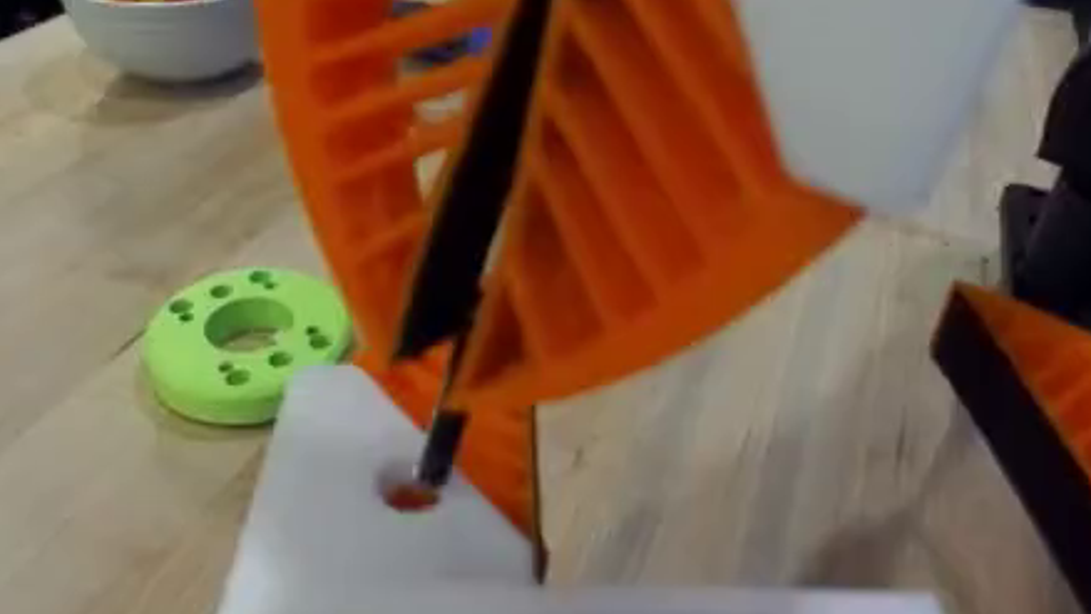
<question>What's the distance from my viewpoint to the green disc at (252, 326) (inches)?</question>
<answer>16.5in</answer>
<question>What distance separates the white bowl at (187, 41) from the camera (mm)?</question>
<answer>579mm</answer>
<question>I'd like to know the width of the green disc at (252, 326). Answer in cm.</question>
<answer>8.6cm</answer>
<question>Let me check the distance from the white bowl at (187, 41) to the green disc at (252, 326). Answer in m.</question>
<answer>0.250m</answer>
